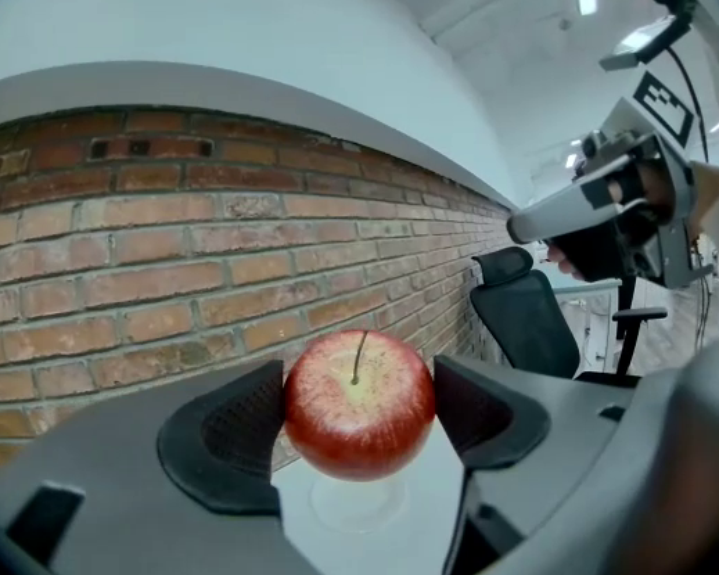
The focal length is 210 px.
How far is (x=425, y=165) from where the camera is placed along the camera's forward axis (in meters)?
0.650

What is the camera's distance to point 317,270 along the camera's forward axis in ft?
1.397

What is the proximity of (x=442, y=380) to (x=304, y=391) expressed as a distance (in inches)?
2.20

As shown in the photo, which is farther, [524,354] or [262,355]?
[524,354]

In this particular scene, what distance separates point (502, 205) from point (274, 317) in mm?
2352

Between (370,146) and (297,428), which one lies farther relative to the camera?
(370,146)

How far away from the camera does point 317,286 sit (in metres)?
0.424

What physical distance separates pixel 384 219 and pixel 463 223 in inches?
24.67

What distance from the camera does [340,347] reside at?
91 millimetres

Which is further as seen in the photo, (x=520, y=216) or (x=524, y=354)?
(x=524, y=354)

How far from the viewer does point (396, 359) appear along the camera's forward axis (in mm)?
87

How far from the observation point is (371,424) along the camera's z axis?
6.9 cm

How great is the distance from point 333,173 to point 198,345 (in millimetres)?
451

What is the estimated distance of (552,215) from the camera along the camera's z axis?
104mm

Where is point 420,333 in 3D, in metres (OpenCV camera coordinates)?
(0.193, 0.148, 0.647)

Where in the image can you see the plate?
(335,513)

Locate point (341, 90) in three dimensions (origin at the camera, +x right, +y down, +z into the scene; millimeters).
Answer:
(-37, -382, 304)

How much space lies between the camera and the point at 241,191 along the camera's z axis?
32.4 cm
